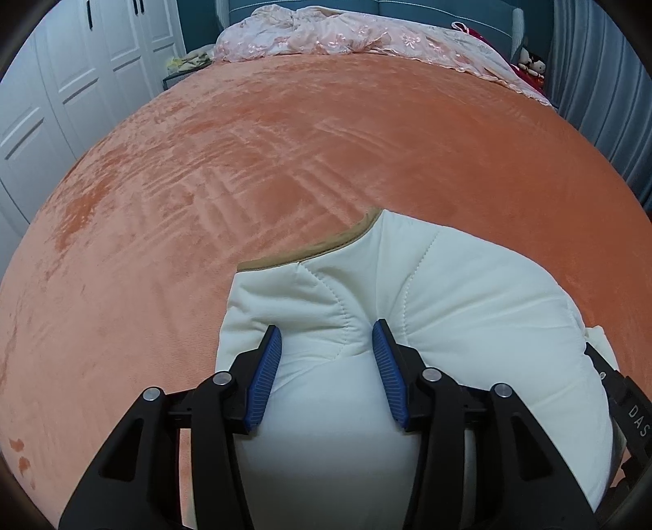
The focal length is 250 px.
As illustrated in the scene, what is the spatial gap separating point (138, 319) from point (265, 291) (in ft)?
0.37

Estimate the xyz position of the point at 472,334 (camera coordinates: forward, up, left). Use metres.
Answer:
(0.110, -0.036, -0.076)

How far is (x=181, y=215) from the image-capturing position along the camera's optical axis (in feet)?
0.67

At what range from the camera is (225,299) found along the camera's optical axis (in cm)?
15.5

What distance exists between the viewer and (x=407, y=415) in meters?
0.06

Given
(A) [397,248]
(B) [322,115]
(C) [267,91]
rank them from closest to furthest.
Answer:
(A) [397,248] → (B) [322,115] → (C) [267,91]

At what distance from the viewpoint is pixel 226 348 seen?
12.0cm

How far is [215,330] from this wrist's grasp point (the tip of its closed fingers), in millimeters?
69

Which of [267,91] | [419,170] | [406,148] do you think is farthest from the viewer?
[267,91]

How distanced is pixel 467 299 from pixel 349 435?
0.09 meters

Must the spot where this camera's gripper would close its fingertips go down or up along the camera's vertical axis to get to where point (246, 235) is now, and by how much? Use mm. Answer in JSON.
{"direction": "up", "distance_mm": 57}

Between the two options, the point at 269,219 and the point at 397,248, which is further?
the point at 269,219

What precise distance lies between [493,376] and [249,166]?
0.27m

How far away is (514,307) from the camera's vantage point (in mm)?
114

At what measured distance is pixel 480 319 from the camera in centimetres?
11.4

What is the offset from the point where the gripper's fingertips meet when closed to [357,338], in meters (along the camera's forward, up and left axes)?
(-0.013, 0.000, -0.016)

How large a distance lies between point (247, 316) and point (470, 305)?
0.12 m

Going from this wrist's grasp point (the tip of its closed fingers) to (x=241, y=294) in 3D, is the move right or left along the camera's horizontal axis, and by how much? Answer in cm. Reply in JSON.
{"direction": "left", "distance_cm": 4.5}

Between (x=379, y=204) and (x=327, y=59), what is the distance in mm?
800

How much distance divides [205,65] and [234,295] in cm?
165.2

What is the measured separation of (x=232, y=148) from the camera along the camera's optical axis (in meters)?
0.27

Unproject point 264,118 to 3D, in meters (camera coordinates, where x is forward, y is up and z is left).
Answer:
(0.323, 0.220, 0.091)

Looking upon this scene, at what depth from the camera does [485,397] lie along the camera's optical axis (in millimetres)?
63

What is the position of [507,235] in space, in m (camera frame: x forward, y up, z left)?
(0.177, 0.026, -0.159)

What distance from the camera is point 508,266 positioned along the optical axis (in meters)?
0.12

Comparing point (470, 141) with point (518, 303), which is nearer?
point (518, 303)

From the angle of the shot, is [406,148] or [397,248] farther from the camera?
[406,148]
